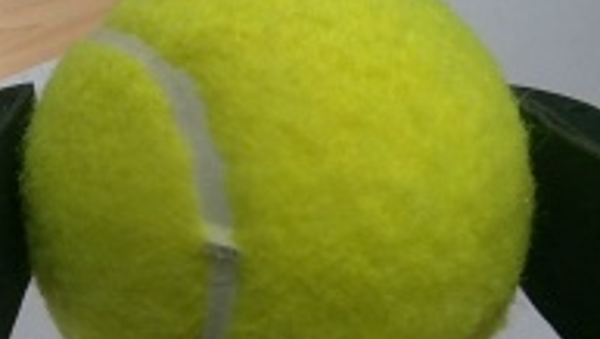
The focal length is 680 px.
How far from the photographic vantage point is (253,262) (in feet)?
0.205

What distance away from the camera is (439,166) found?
0.066 meters

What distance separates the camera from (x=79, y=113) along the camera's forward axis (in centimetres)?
7.0

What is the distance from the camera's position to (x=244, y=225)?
0.062m

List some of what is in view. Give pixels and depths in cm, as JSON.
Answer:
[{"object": "tennis ball", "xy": [278, 191], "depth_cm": 6.2}]

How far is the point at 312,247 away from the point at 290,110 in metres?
0.013

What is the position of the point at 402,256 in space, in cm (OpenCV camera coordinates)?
(0.9, 0.8, 6.4)

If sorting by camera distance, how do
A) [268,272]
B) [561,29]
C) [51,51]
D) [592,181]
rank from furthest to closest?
[561,29] → [51,51] → [592,181] → [268,272]

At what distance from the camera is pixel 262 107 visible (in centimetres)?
6.3

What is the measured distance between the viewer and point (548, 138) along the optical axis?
3.65 inches

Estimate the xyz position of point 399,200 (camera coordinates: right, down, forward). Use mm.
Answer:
(9, 3, 64)

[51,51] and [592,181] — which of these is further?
[51,51]

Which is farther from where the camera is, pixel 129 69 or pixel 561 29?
pixel 561 29

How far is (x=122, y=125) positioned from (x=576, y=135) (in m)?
0.057

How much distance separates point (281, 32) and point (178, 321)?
0.099 ft

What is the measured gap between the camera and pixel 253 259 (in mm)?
62

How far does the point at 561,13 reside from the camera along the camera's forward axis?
0.494 meters
